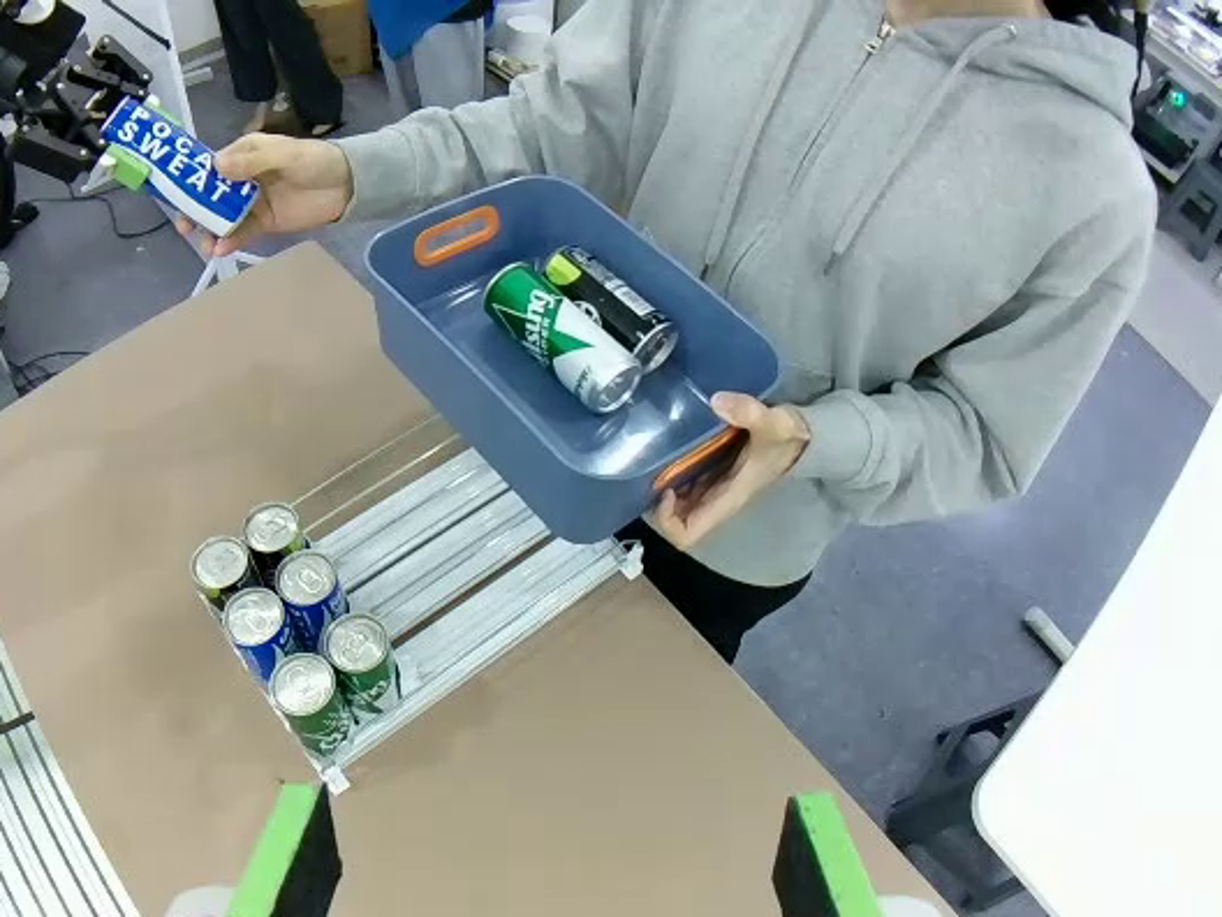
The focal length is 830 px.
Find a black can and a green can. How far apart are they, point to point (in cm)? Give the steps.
Black can: at (639, 325), depth ≈ 60.0 cm
Green can: at (535, 313), depth ≈ 59.9 cm
Offset in the image plane ≈ 7.8 cm
Depth offset = 60.0 − 59.9 = 0.1 cm
Total distance = √(offset in the image plane² + depth offset²) = √(7.8² + 0.1²) = 7.8 cm
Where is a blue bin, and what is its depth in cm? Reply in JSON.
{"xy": [586, 473], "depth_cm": 50.2}
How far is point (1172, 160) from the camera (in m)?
3.07
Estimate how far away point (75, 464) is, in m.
0.88
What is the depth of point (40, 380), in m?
2.02
